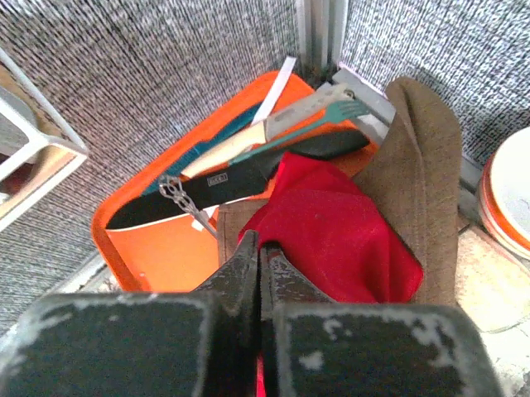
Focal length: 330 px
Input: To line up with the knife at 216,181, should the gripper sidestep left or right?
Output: Left.
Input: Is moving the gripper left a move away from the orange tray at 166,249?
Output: No.
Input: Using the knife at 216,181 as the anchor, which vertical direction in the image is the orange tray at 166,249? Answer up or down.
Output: Down.
